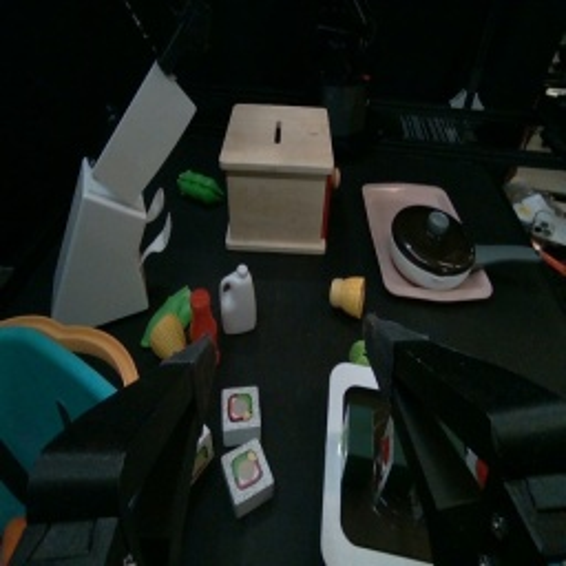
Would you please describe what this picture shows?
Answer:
A gripper reaches over a dark surface holding toy food, small picture blocks, a white jug, a box with a slot in its top, and a lidded pan on a tray.
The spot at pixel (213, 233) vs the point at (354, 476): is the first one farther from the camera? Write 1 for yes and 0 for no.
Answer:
1
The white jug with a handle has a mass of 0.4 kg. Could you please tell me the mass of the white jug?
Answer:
0.4 kg
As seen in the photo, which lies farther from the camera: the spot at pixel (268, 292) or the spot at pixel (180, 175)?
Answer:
spot at pixel (180, 175)
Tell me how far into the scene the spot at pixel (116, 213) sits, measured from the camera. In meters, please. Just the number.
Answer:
0.358
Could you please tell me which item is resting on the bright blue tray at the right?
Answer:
The tray at the right is actually pink, and a lidded pan is resting on it.
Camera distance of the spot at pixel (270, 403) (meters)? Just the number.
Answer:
0.358
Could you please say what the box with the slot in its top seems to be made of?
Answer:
It seems to be made of light-coloured wood.
